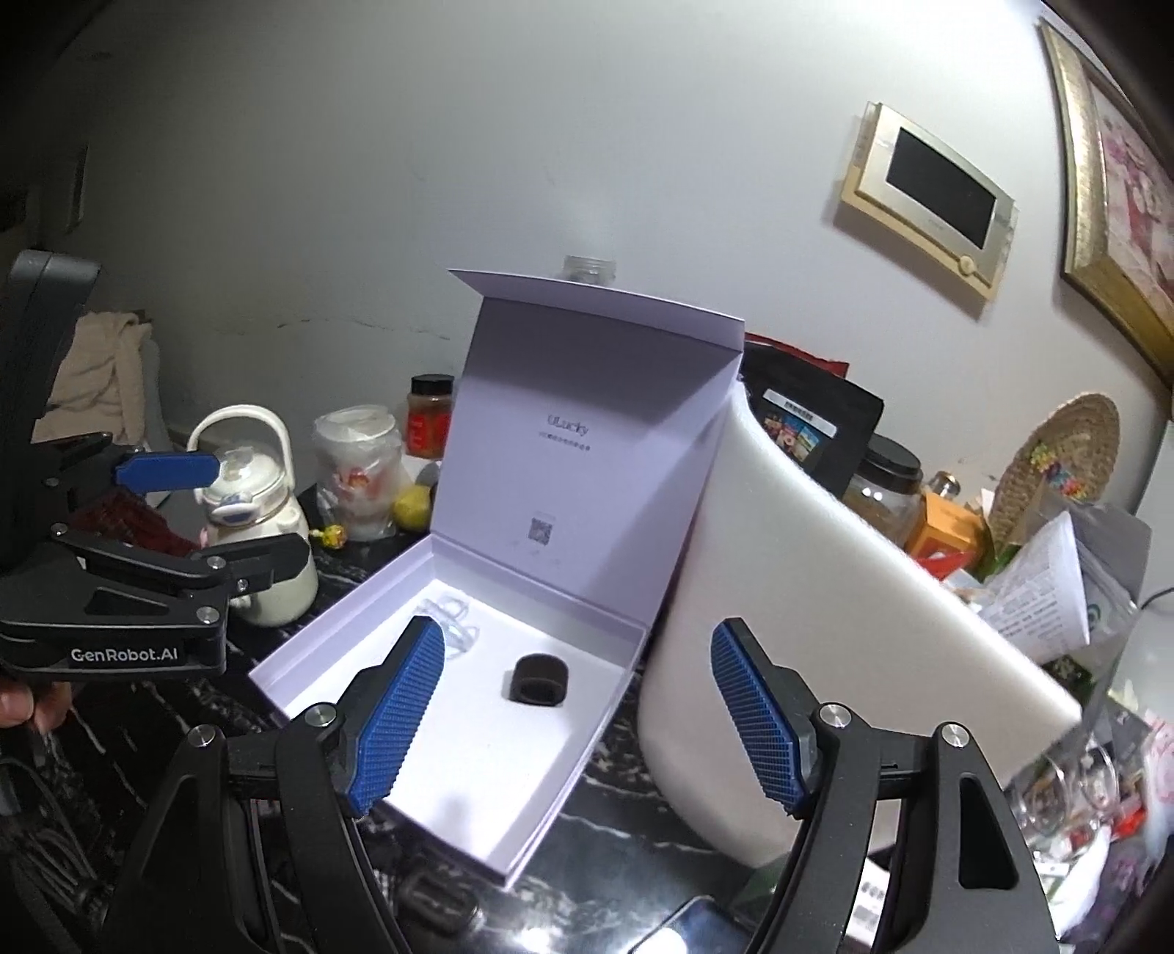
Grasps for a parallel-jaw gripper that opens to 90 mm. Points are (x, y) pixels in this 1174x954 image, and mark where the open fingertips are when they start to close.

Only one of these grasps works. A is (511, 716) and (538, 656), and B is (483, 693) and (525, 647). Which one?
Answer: A

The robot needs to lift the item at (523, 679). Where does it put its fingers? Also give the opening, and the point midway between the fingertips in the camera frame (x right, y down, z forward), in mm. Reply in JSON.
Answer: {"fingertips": [[499, 678], [579, 696]], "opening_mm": 65, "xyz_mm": [-32, 149, 340]}

